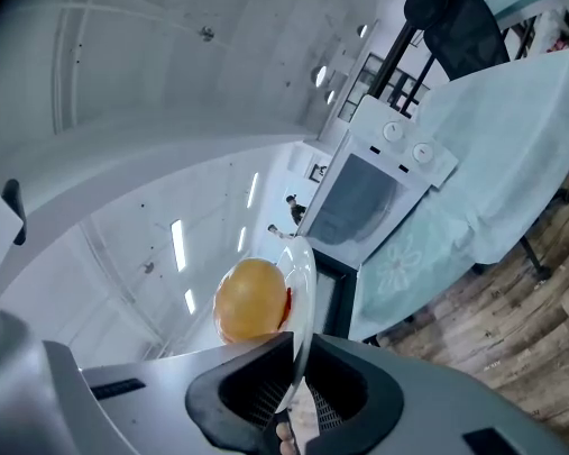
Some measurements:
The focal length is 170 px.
1. Of the spot at (398, 339) and the spot at (429, 246), which lies nearer to the camera?
spot at (429, 246)
2. Farther one, the spot at (397, 367) or the spot at (370, 179)?
spot at (370, 179)
3. camera to the spot at (396, 184) distance pls
Give it in inches. Number only.
8.6
4. Find the distance between the spot at (175, 353) and the camera. Give it in inches. Number only.
116.2
5. Tell me the distance from the camera to the spot at (428, 169). Give it in inches. Number only.
6.8
6. need distance the spot at (370, 179) to the spot at (428, 169)
Give it in inches. Number only.
3.3
